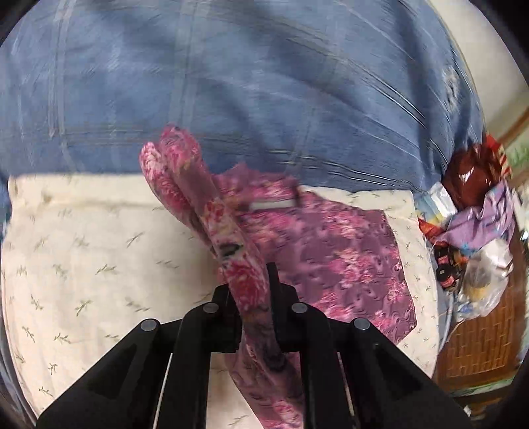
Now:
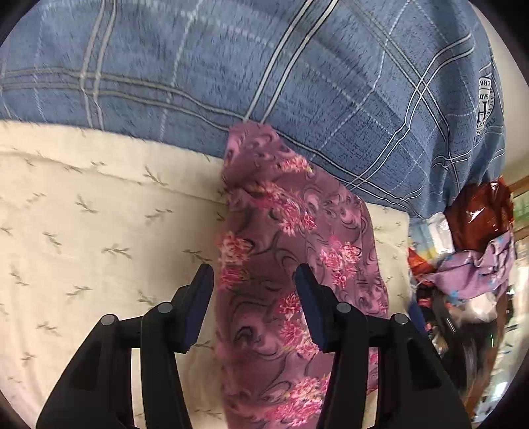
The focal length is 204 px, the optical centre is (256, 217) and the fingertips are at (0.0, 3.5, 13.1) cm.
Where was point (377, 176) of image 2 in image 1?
[378, 169]
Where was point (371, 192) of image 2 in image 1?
[377, 183]
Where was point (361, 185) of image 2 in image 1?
[367, 179]
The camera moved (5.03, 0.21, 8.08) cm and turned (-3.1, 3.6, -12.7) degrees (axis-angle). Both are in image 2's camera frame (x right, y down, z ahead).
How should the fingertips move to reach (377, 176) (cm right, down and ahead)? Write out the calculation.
In image 1: (378, 169)
Lens distortion: too large to triangulate
Depth ≈ 22.9 cm
Right of the camera ≈ 15.8 cm
Down from the camera ≈ -5.4 cm
Offset = (right, down, depth) − fingertips = (15.8, -5.4, 22.9) − (0.0, 3.5, 13.1) = (15.8, -8.9, 9.8) cm
Between the fingers? no
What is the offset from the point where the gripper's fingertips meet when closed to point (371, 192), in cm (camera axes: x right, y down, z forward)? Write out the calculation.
In image 1: (377, 183)
Lens distortion: too large to triangulate
Depth ≈ 25.7 cm
Right of the camera ≈ 16.4 cm
Down from the camera ≈ -3.6 cm
Offset = (right, down, depth) − fingertips = (16.4, -3.6, 25.7) − (0.0, 3.5, 13.1) = (16.4, -7.1, 12.6) cm
Between the fingers? no
